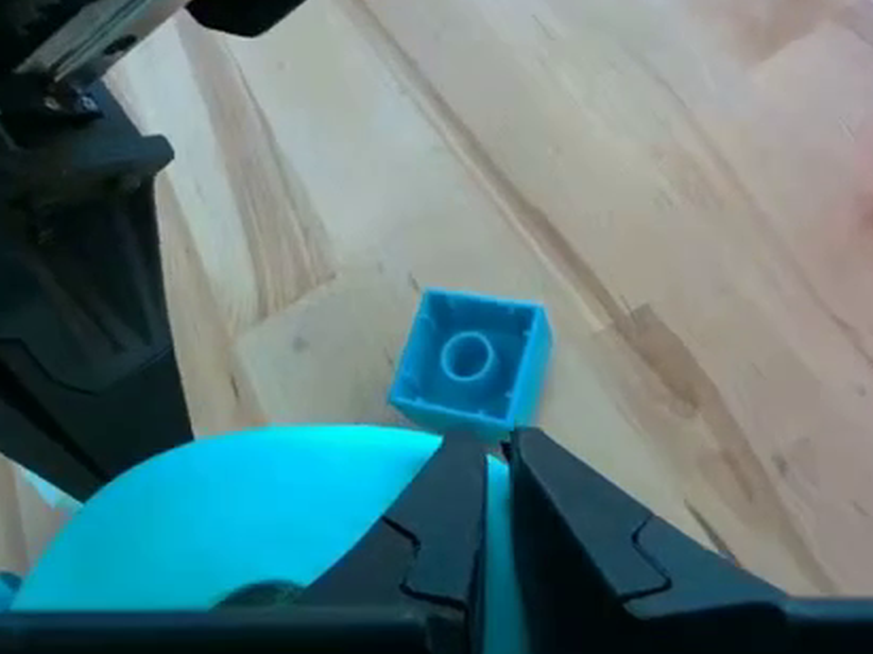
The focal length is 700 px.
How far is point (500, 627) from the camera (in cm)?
8.7
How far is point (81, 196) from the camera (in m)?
0.12
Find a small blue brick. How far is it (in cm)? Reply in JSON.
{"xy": [476, 351], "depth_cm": 16.8}
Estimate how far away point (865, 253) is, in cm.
16.3
